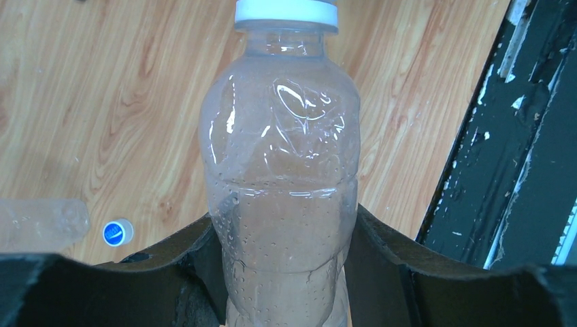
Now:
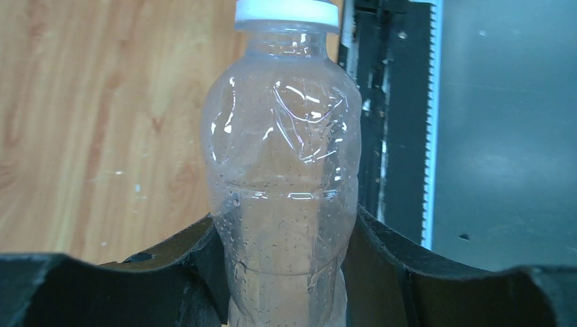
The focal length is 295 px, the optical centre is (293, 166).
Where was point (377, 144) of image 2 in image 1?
[520, 152]
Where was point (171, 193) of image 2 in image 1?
hidden
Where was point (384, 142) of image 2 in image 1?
[530, 151]
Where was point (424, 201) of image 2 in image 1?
[563, 234]
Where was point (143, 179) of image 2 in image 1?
hidden
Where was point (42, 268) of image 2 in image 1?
on the gripper
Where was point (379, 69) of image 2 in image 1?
[549, 59]
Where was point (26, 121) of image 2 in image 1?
[159, 57]
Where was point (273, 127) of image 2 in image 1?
moved
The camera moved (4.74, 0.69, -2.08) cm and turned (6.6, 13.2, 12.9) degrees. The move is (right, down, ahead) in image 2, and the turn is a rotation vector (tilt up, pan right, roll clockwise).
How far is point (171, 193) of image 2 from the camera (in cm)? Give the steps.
Match in image 1: hidden, so can't triangulate
Depth by eye ≈ 33.5 cm
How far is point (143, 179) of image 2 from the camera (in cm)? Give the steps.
Match in image 1: hidden, so can't triangulate
Depth by eye ≈ 33.5 cm
